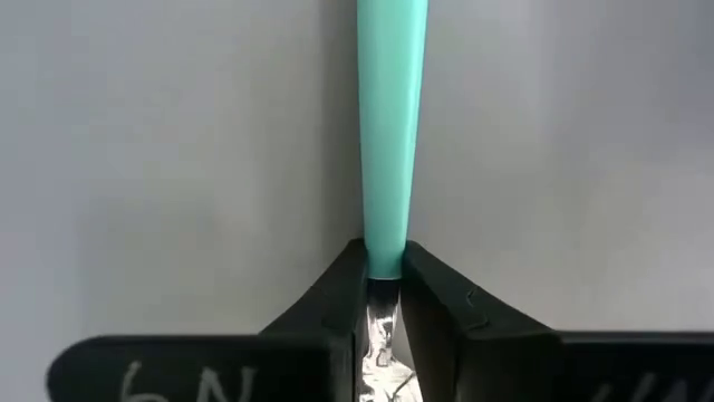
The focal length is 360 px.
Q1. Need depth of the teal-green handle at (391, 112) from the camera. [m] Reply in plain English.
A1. Seen from the camera, the teal-green handle at (391, 112) lies at a depth of 0.084 m.

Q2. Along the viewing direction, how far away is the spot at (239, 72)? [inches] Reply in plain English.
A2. The spot at (239, 72) is at a depth of 3.7 in.

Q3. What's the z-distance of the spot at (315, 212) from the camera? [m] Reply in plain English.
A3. The range from the camera to the spot at (315, 212) is 0.099 m.

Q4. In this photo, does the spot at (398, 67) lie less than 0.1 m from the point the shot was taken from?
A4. Yep

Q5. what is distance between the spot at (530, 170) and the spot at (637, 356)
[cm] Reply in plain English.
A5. Straight-line distance, the spot at (530, 170) to the spot at (637, 356): 7.3 cm.

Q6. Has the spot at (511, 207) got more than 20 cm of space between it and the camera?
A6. Nope

